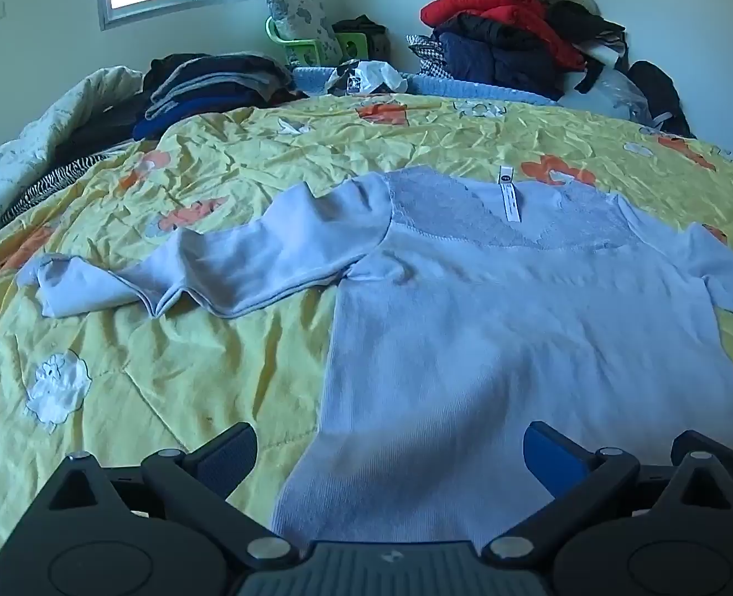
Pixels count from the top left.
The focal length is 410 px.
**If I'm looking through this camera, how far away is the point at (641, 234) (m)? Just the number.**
0.340

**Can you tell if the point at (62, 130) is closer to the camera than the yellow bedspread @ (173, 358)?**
No.

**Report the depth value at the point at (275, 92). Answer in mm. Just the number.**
732

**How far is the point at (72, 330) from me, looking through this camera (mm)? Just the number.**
273

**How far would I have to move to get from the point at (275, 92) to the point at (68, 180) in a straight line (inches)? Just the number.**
18.3

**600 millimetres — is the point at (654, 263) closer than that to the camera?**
Yes.

